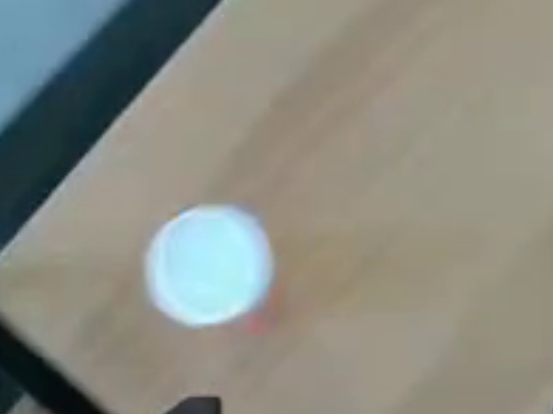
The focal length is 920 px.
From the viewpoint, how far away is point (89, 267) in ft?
0.882

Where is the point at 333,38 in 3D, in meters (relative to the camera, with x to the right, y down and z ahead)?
(0.017, -0.050, 0.280)

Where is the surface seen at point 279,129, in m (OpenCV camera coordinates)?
(0.001, -0.022, 0.275)

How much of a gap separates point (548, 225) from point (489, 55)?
0.177ft

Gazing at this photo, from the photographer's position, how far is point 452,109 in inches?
10.77

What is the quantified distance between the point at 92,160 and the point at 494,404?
0.137 metres

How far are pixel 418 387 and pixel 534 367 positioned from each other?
3.4 cm

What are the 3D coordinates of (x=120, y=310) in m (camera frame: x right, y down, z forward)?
(-0.045, 0.030, 0.266)

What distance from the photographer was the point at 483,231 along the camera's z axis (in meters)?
0.266

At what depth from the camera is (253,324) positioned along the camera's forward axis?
0.264 metres

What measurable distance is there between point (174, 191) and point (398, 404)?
0.090 m

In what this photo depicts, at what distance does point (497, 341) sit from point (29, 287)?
0.446 ft

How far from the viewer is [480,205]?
26.8 cm

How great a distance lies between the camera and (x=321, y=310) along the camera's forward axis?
264 millimetres

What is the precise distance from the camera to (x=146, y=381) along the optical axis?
262 millimetres

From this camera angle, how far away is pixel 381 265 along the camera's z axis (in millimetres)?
266

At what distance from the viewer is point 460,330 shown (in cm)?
26.2
